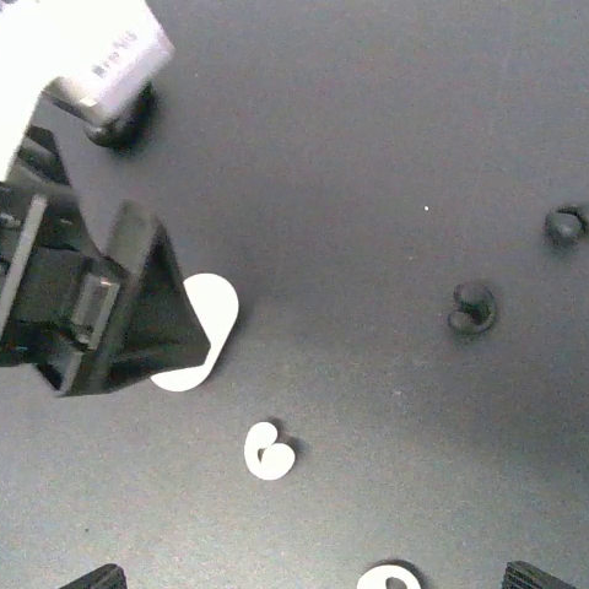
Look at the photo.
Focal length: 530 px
Query: To bring the white earbud at pixel x=268, y=466 to the black earbud at pixel x=469, y=319, is the motion to the right or to the left in the image?
Result: right
Query: Considering only the image's vertical axis, to reach the black earbud at pixel x=469, y=319, which way does the white earbud at pixel x=268, y=466 need to move?
Result: up
